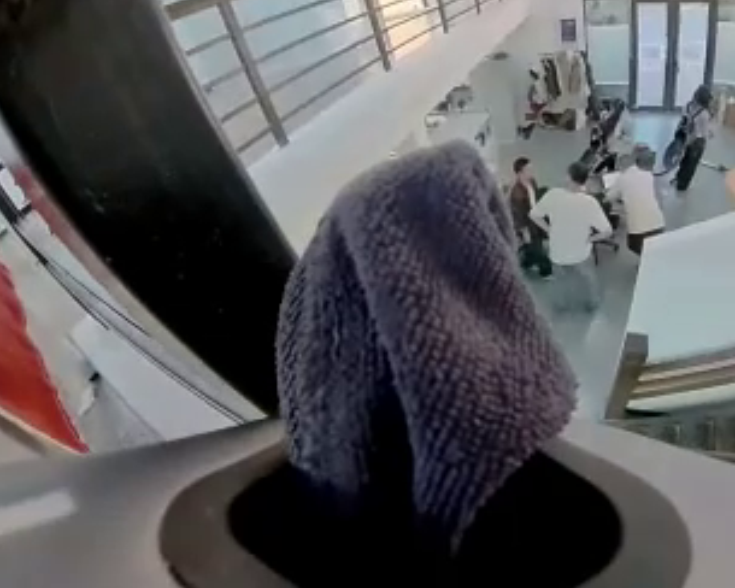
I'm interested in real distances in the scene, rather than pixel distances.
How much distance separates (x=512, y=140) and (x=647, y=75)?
2928 millimetres

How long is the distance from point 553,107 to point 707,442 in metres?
6.243

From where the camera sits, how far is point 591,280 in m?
3.287

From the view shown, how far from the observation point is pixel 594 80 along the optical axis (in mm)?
5282

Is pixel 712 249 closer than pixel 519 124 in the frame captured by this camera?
Yes

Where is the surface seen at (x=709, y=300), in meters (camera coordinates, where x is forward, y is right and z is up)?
(1.383, 1.712, -0.092)

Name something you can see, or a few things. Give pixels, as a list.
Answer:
- cloth (425, 328)

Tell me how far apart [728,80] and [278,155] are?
767.0 cm

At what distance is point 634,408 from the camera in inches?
87.47

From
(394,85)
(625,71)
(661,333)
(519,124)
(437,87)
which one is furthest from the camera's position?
(519,124)

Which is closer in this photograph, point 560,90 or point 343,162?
point 343,162

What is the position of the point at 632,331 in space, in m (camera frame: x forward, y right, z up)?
(1.819, 1.536, -0.267)

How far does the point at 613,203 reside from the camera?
10.026ft

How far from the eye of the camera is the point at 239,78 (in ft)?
5.054

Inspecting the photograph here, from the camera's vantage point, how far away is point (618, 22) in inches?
169.95

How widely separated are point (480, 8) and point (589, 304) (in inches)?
156.78

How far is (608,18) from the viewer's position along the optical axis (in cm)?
434.1

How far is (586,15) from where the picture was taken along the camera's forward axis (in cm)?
450.9
